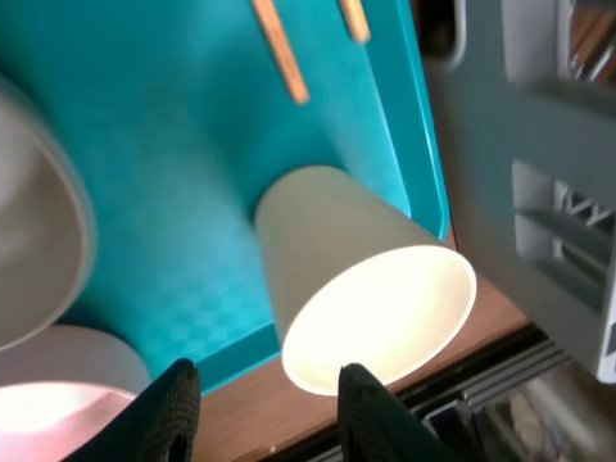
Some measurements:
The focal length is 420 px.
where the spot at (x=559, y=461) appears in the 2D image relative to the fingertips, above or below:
below
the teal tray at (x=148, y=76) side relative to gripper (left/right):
left
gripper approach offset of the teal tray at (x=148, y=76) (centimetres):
10.3
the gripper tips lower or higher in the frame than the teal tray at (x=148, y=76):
lower
